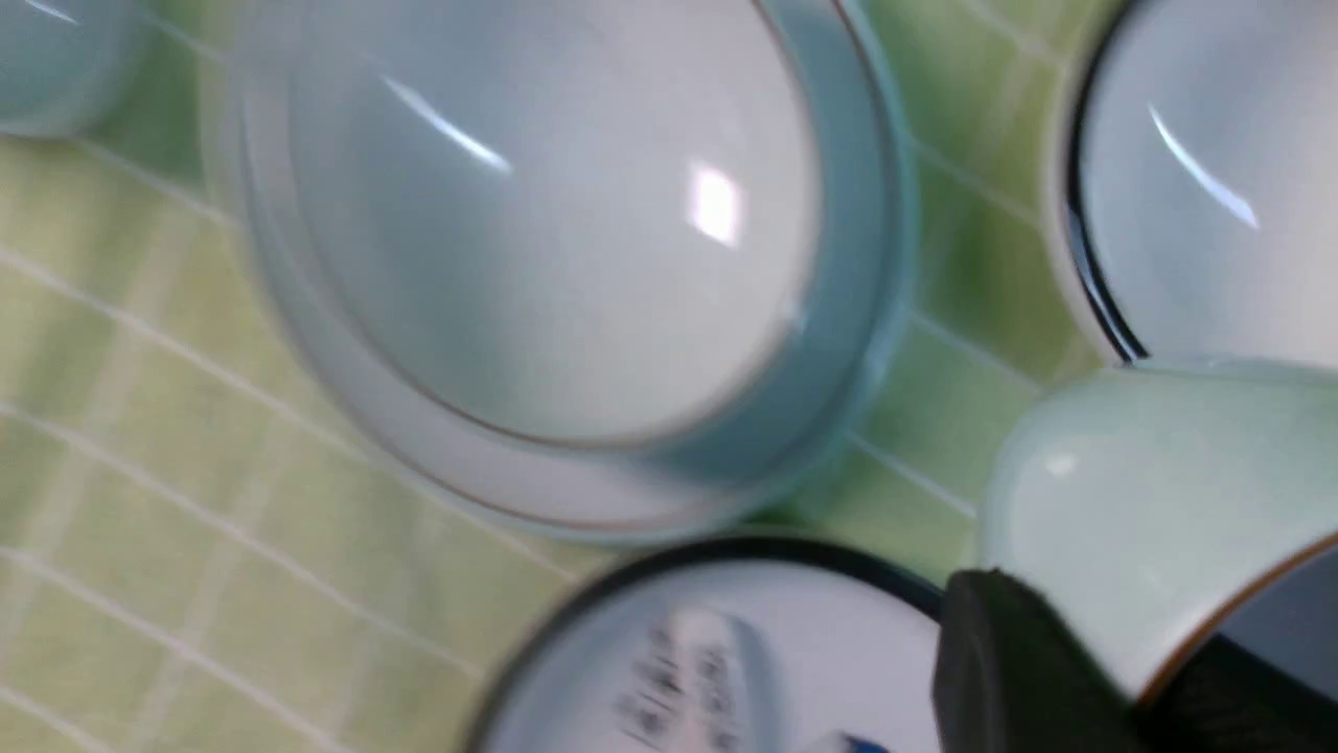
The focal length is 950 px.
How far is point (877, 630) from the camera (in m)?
0.277
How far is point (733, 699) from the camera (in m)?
0.282
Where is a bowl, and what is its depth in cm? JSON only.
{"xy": [578, 200], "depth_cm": 25.9}
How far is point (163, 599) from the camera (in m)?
0.285
